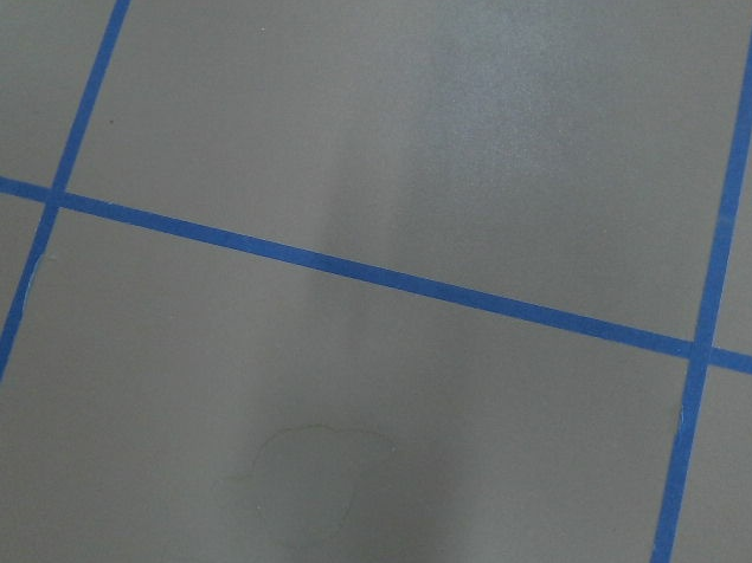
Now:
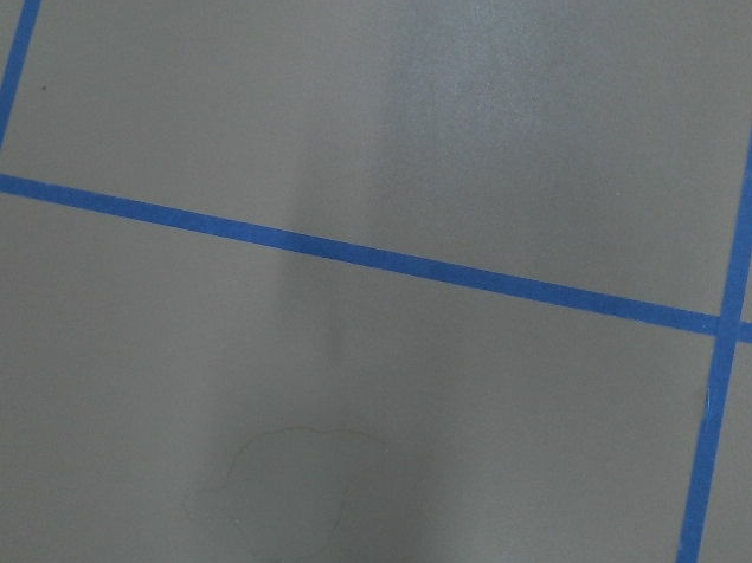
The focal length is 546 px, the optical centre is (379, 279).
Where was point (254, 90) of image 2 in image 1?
[291, 130]
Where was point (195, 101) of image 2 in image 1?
[241, 137]
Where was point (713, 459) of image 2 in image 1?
[685, 469]
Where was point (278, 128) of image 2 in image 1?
[311, 163]
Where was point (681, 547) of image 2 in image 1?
[655, 547]
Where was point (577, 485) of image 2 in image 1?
[562, 487]
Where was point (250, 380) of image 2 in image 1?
[276, 381]
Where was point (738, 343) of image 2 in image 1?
[709, 366]
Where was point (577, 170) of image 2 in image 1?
[570, 209]
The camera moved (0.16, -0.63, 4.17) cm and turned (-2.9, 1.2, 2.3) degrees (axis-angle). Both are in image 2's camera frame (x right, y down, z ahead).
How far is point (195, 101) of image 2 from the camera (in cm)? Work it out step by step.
In image 1: (241, 137)
Lens distortion: small
Corrected for the turn = (241, 137) rotated by (2.9, -1.2, -2.3) degrees = (220, 112)
Parallax in x = 220 - 195 = 25 px
Pixels from centre = 220 - 379 = -159 px
Depth = (focal length * move right - pixels from centre * move ahead) / parallax = (546 * 0.16 - (-159) * 4.17) / 25 = (87.36 - (-663.03)) / 25 = 750.39 / 25 = 30.0 cm
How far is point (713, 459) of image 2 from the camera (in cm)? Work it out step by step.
In image 1: (685, 469)
Lens distortion: small
Corrected for the turn = (685, 469) rotated by (2.9, -1.2, -2.3) degrees = (672, 425)
Parallax in x = 672 - 713 = -41 px
Pixels from centre = 672 - 379 = 293 px
Depth = (focal length * move right - pixels from centre * move ahead) / parallax = (546 * 0.16 - 293 * 4.17) / (-41) = (87.36 - 1221.81) / (-41) = -1134.45 / (-41) = 27.7 cm
